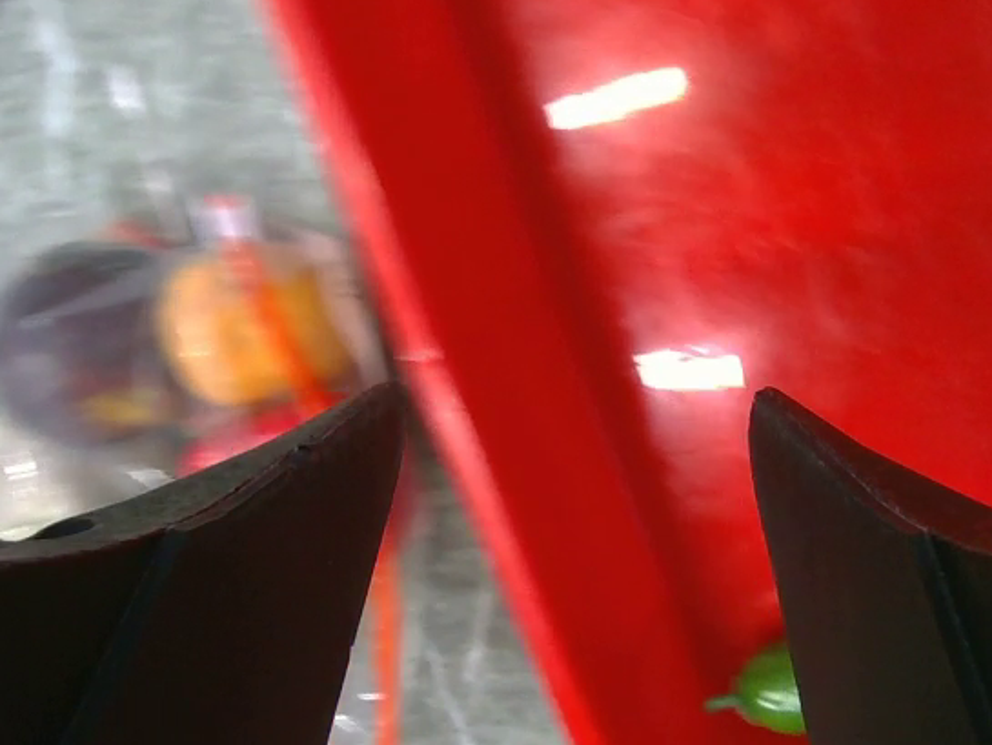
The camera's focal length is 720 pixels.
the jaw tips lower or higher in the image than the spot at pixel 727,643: higher
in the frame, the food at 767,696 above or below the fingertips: below
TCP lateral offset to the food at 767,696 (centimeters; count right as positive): 7
